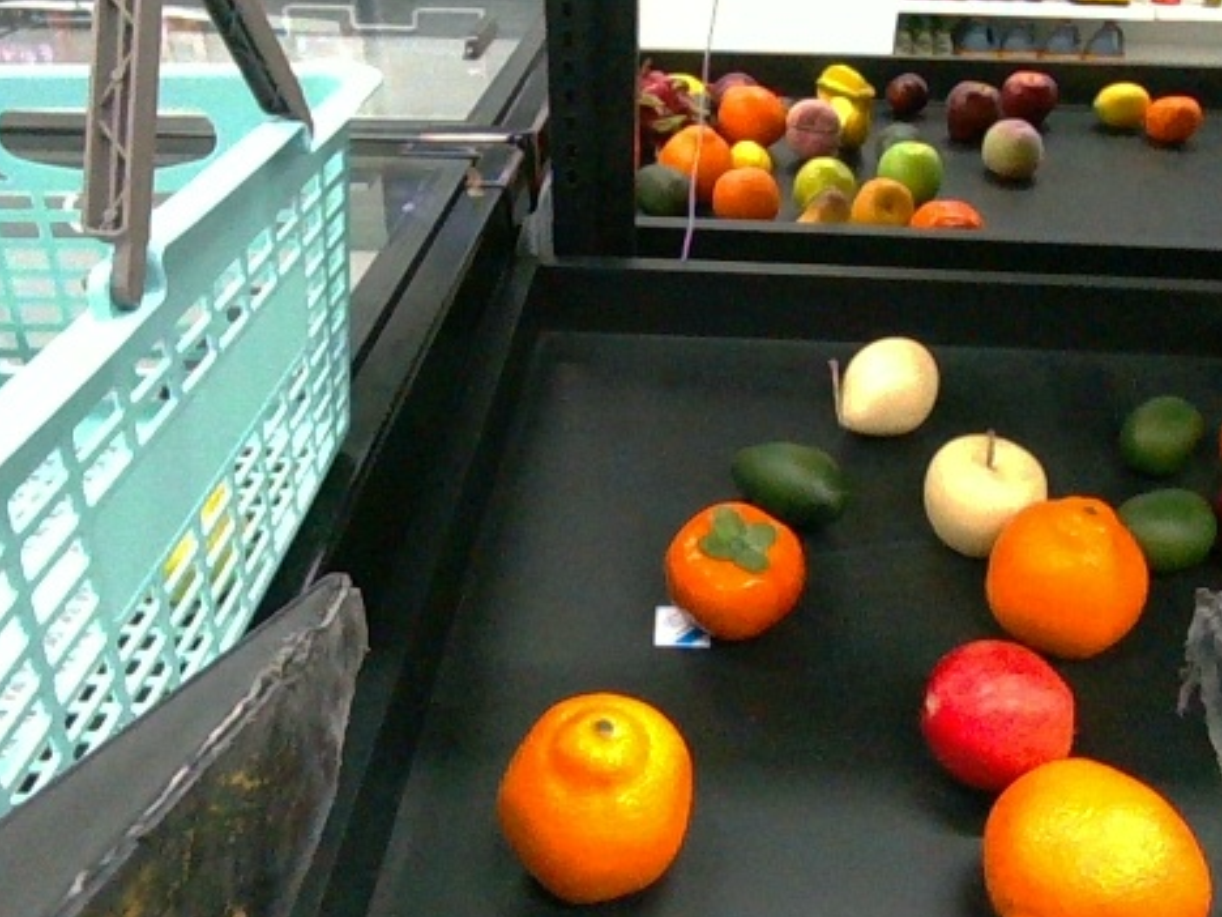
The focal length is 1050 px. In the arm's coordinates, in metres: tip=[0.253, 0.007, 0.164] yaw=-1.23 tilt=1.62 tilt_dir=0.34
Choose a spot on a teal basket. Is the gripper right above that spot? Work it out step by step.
Teal basket: pixel (84, 479)
Where the gripper would land: below the picture
Error right in the picture: about -0.175 m
Error up in the picture: about 0.170 m
Picture right, in the arm's axes = (cos(yaw), sin(yaw)) = (cos(-1.23), sin(-1.23)) = (0.334, -0.942)
Picture up, in the arm's axes = (-sin(yaw), cos(yaw)) = (0.942, 0.334)
Move = error right * picture right + error up * picture up = -0.175 * (0.334, -0.942) + 0.170 * (0.942, 0.334) = (0.102, 0.222) m
New position = tip + move = (0.253, 0.007) + (0.102, 0.222) = (0.355, 0.229) m
Distance to move = sqrt(0.102^2 + 0.222^2) = 0.244 m
Lined up (within 0.02 m)? 0.244 >= 0.02, so no
